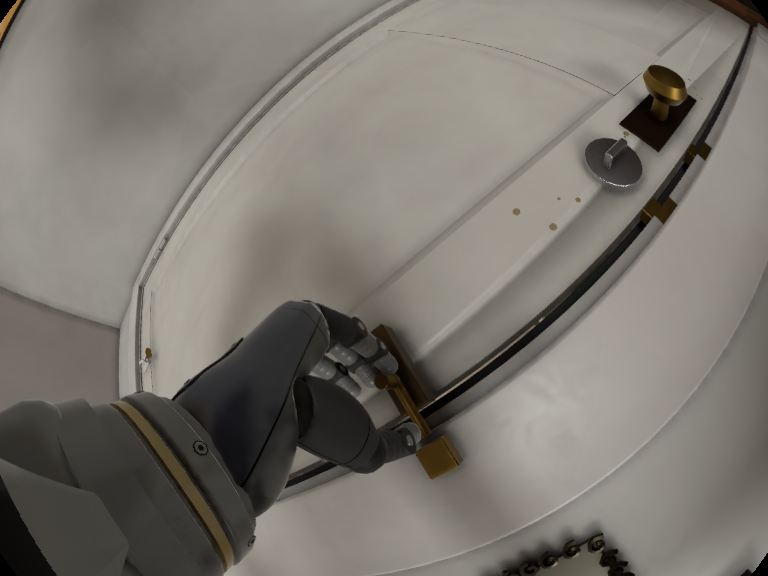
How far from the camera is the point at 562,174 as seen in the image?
21.2 cm

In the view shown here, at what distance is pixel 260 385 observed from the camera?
0.076m

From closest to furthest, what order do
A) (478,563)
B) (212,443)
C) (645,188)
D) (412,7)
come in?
(212,443) → (478,563) → (645,188) → (412,7)

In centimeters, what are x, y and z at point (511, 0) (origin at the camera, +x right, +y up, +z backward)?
(29.0, 65.3, -34.7)

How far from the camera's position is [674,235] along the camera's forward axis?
13.2 cm

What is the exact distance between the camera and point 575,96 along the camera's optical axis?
0.232 meters

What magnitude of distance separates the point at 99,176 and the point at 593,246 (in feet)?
3.752

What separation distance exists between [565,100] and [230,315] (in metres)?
0.570

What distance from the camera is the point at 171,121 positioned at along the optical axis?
548 mm

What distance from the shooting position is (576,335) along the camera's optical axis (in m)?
0.160

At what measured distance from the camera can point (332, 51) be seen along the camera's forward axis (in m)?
0.572

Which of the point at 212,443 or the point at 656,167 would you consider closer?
the point at 212,443

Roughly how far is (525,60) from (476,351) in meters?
0.406

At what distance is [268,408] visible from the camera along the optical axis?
0.072 metres

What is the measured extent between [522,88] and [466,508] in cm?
45.4

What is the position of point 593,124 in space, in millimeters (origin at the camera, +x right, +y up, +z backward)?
(223, 174, -204)

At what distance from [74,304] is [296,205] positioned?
1.244m

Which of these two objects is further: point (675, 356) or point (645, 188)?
point (645, 188)

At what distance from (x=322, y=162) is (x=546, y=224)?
34.1cm

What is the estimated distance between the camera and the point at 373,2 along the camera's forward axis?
0.538 meters

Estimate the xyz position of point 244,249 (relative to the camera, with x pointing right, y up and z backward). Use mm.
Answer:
(-242, 67, -443)

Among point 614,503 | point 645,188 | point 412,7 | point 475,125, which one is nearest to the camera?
point 614,503

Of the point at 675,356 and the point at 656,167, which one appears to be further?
the point at 656,167
